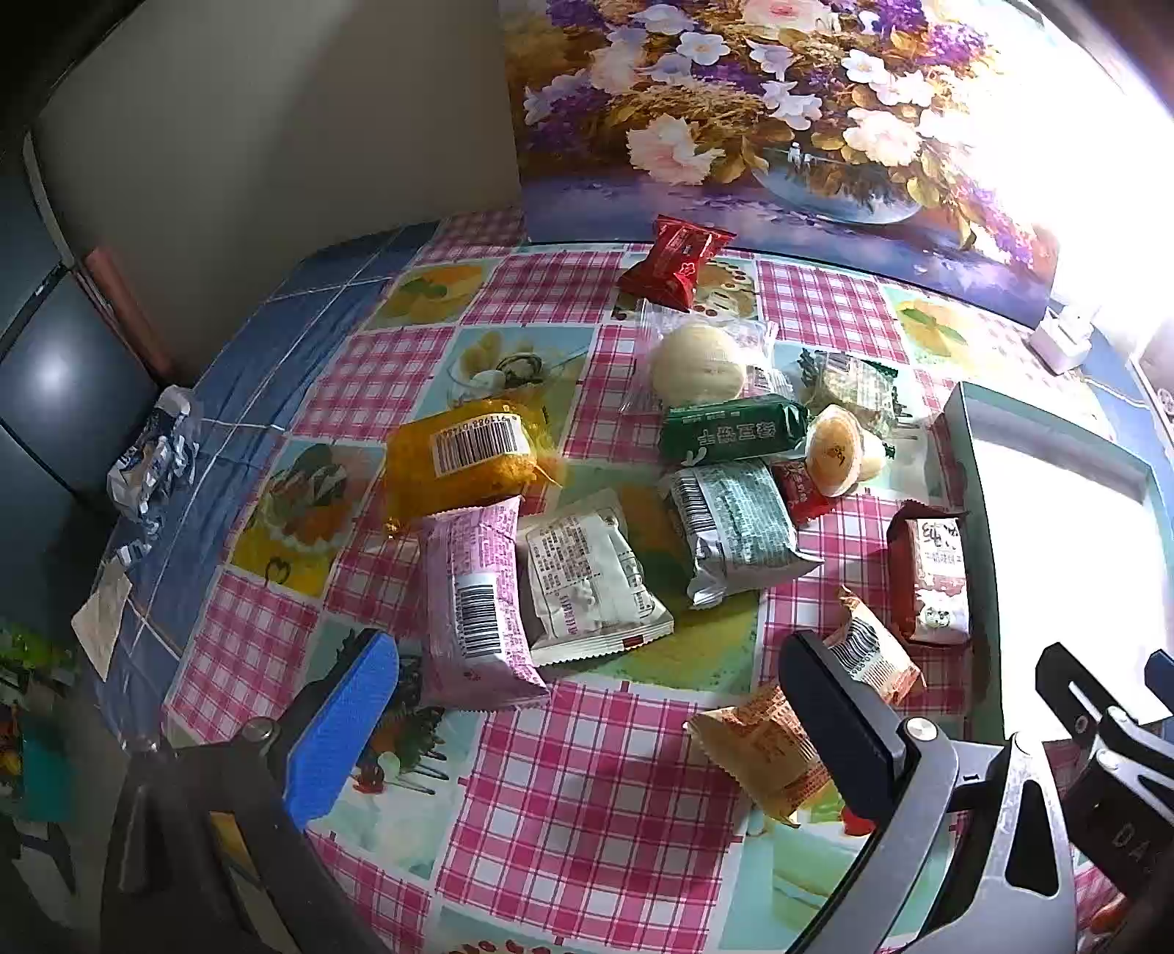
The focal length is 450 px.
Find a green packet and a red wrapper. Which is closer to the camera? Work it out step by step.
Green packet: at (760, 425), depth ≈ 20.7 cm
Red wrapper: at (666, 276), depth ≈ 30.7 cm
Depths: 20.7 < 30.7
Closer: green packet
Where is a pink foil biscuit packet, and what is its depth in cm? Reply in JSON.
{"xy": [475, 637], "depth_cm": 17.9}
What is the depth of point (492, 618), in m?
0.184
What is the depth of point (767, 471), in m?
0.217
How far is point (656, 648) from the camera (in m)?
0.204
